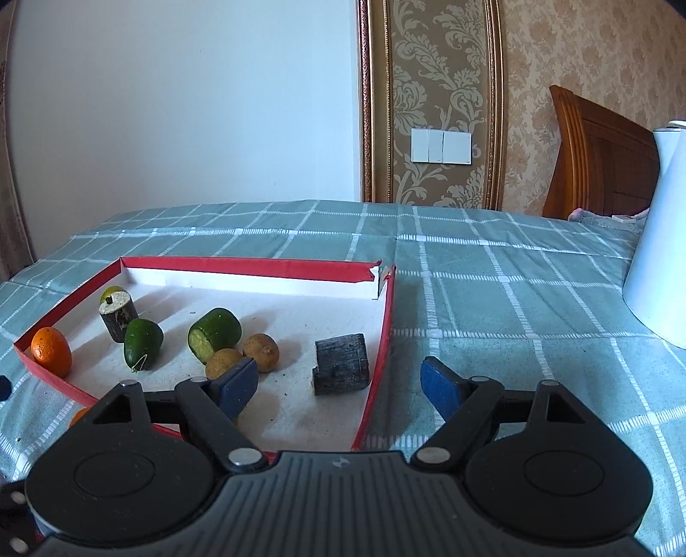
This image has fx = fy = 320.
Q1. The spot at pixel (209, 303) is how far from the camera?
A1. 286 mm

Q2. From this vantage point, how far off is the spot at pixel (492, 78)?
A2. 653 mm

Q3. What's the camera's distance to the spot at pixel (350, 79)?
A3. 710 mm

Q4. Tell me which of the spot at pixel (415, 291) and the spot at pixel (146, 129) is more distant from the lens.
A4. The spot at pixel (146, 129)

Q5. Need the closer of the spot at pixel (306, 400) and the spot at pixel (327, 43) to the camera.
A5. The spot at pixel (306, 400)

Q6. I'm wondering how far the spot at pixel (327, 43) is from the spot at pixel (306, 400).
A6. 837 mm

